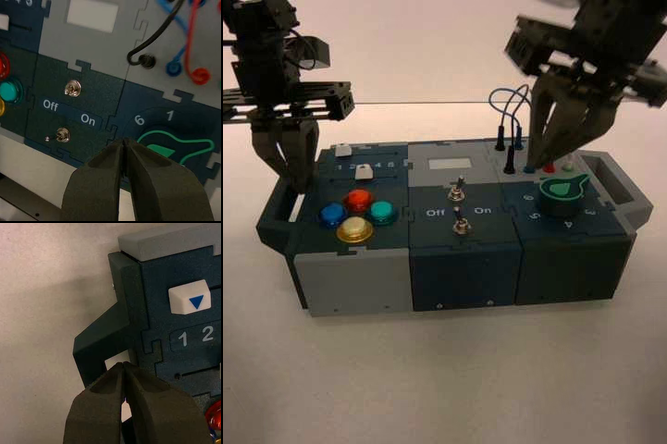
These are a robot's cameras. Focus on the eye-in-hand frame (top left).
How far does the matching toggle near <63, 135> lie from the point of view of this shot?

0.210 m from the camera.

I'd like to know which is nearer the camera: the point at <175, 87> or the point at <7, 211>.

Going with the point at <175, 87>.

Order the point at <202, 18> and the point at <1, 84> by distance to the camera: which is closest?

The point at <202, 18>, by the look of it.

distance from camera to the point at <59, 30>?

Its depth is about 0.196 m.

